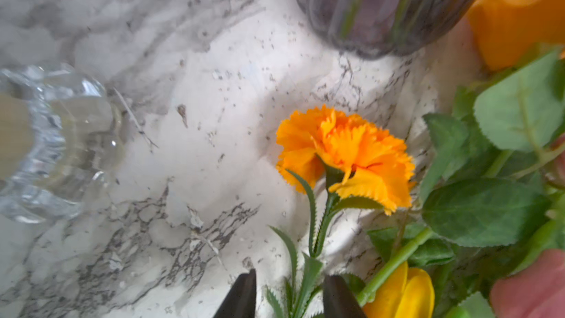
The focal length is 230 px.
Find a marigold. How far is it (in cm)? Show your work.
Position in the image: (344, 154)
Endpoints: (276, 140), (413, 174)
Size in pixels = √((413 − 276)² + (174 − 140)²) = 141 px
Physical size ≈ 6.8 cm
Depth = focal length × physical size / size in pixels = 230 × 6.8 / 141 = 11.1 cm
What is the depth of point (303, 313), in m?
0.130
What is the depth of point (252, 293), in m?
0.094
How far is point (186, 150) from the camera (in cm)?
14.7
